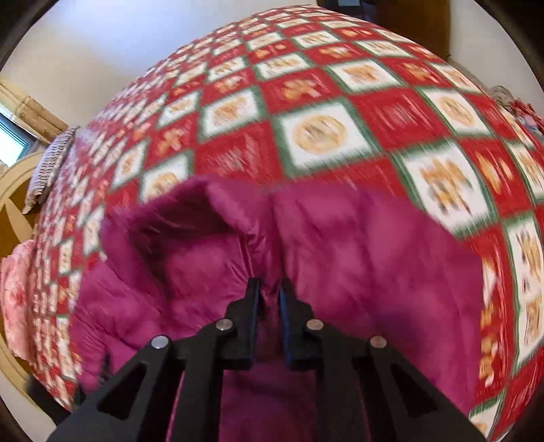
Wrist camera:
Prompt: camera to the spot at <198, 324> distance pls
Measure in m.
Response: About 0.138 m.

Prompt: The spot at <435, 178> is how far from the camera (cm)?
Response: About 12.7 cm.

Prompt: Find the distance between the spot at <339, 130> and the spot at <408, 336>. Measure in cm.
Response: About 17.8 cm.

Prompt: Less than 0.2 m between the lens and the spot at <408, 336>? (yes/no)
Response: Yes.

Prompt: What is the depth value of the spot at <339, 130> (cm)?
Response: About 17.3 cm.

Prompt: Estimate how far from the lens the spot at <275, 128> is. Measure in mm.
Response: About 199 mm.

